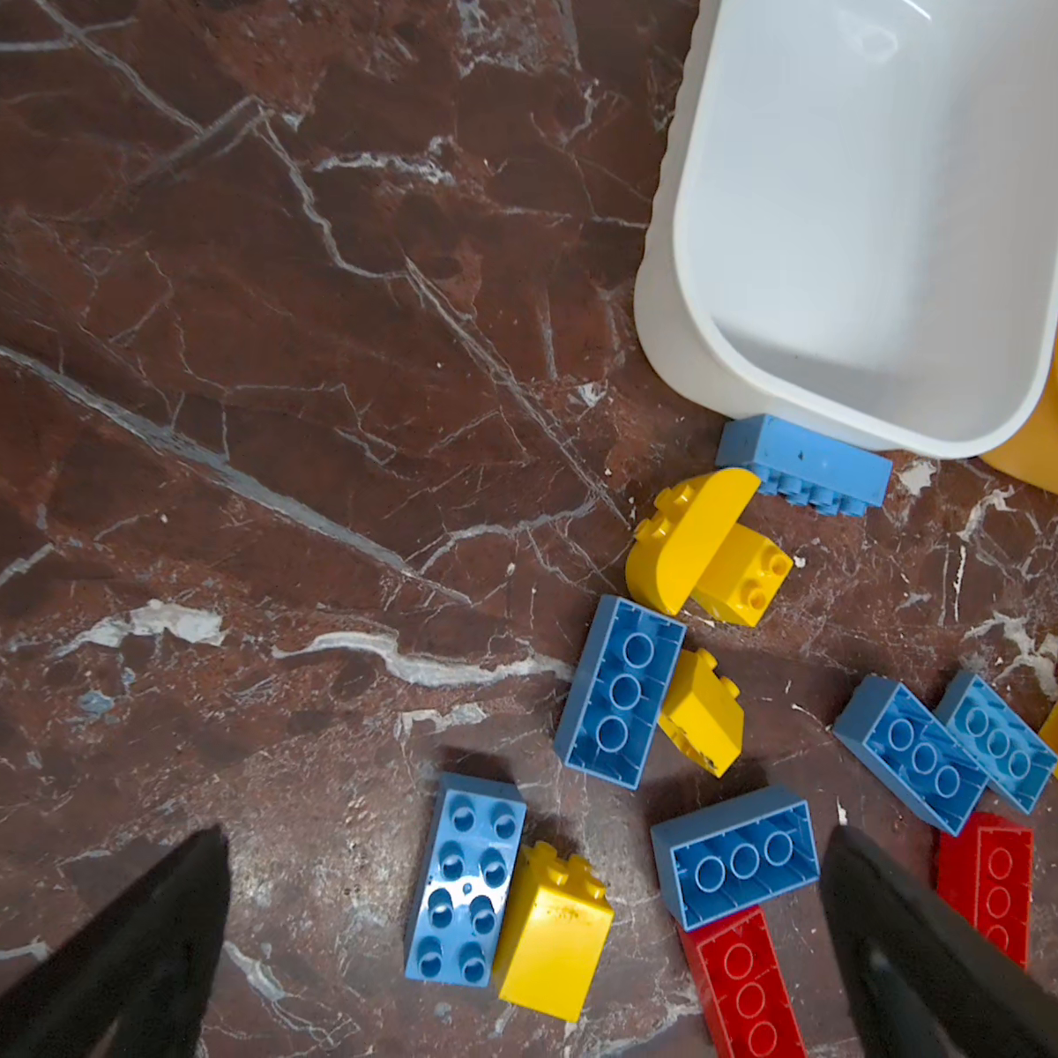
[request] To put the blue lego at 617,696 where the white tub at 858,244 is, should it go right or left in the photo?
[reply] right
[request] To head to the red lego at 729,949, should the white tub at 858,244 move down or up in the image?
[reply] down
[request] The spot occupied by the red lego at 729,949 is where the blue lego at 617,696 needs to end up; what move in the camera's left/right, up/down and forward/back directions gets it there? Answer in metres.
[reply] right by 0.046 / down by 0.098 / forward by 0.002
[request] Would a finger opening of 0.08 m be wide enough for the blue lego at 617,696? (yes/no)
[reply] Yes.
